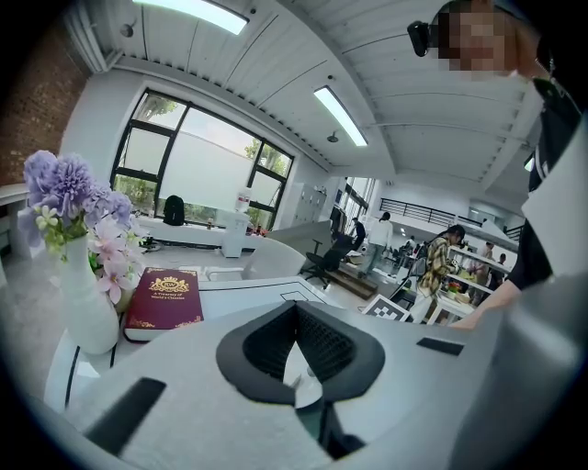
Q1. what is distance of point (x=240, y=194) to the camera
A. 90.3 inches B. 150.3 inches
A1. A. 90.3 inches

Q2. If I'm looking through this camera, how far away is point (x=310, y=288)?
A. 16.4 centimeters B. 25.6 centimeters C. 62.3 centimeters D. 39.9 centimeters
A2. C. 62.3 centimeters

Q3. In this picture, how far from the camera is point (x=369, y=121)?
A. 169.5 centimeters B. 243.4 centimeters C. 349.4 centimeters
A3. A. 169.5 centimeters

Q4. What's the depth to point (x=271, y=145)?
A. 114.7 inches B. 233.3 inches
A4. A. 114.7 inches

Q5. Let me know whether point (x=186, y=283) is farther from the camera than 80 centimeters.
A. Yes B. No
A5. B. No

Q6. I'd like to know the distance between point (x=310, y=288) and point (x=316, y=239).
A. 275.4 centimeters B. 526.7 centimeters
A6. A. 275.4 centimeters

